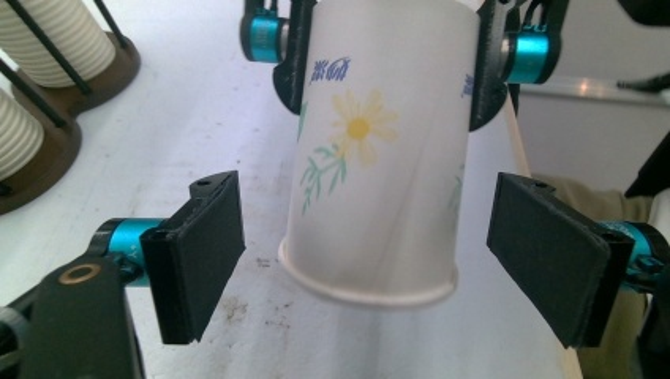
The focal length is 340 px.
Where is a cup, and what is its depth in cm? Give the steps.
Location: (380, 172)
Endpoints: (298, 142), (465, 157)
Size in the image = √((465 − 298)² + (157 − 142)²) = 168 px
True size ≈ 5.2 cm
Distance from the camera = focal length × true size ÷ size in the image = 340 × 5.2 ÷ 168 = 10.5 cm
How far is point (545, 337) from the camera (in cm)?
17.7
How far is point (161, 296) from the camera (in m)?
0.073
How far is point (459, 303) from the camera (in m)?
0.189
